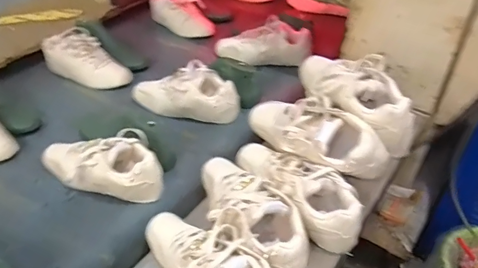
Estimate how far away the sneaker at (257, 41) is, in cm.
115.2
